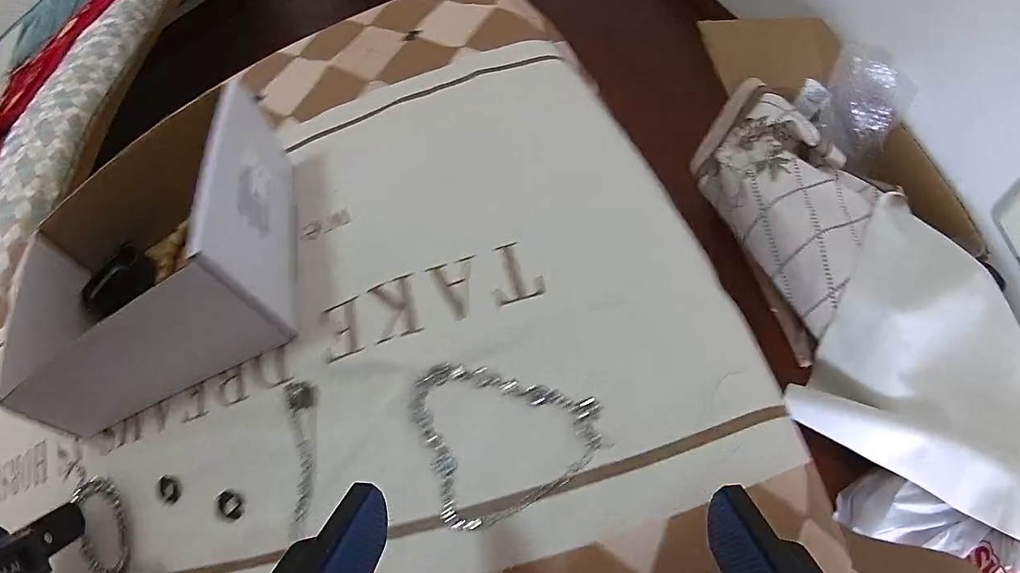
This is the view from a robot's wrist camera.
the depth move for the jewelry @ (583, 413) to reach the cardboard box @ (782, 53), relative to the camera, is farther
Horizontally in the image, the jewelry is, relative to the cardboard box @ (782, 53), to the left.
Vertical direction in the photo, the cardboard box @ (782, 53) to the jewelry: down.
